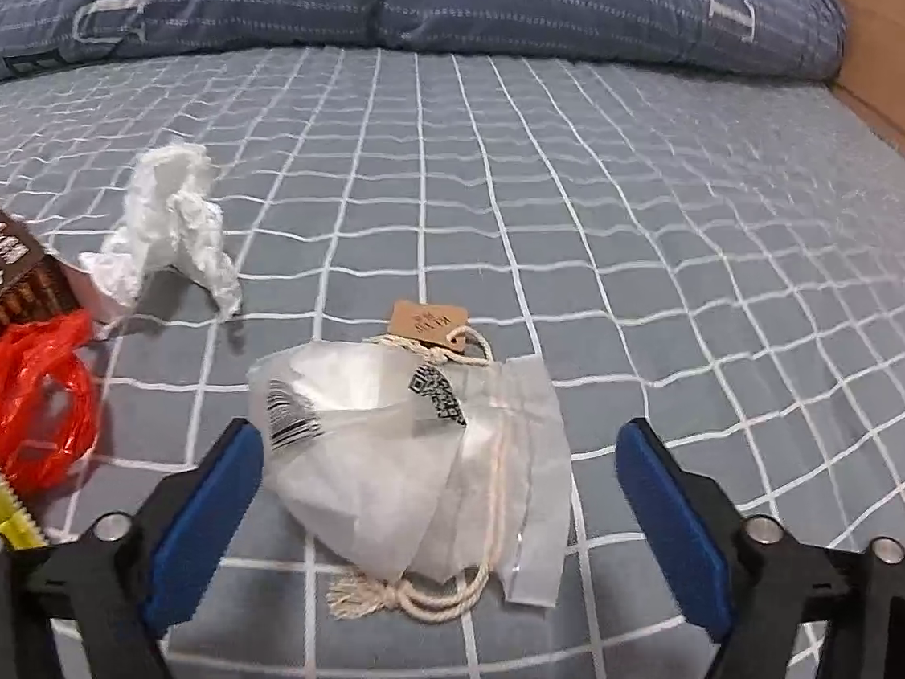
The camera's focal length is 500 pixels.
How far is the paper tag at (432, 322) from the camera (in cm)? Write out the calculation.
Actual span: about 2.9 cm
Opposite edges: (393, 311), (455, 329)
Span in pixels = sqrt((455 - 393)^2 + (329 - 311)^2) = 65 px
Distance from the camera = focal length * actual span / span in pixels = 500 * 2.9 / 65 = 22.3 cm
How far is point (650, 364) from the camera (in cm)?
22.1
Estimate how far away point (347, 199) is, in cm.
30.8
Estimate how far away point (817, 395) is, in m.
0.208
